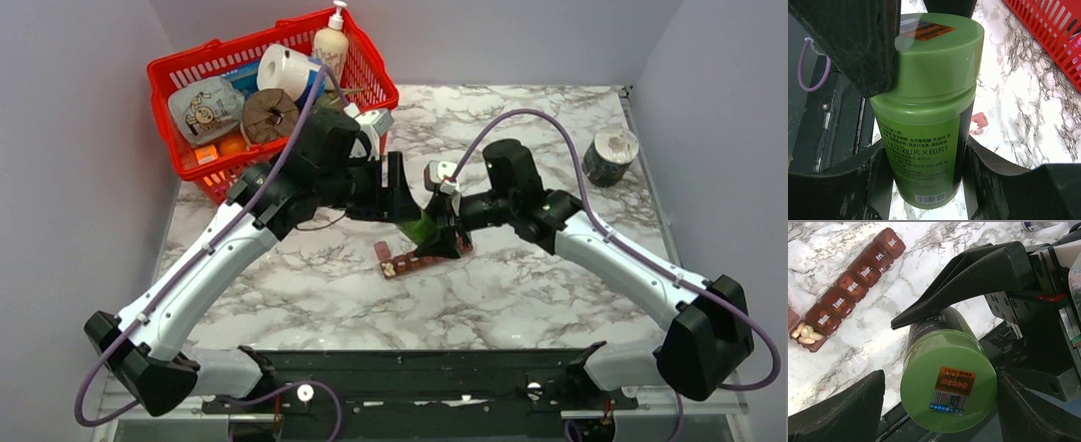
Prompt: So which is further, the dark red-brown pill strip near (851,285) or pixel (944,347)?
Response: the dark red-brown pill strip near (851,285)

Prompt: So which is further, pixel (973,311) or pixel (826,309)?
Response: pixel (973,311)

Prompt: Depth to pixel (788,229), please. Measure in mm.
Response: 355 mm

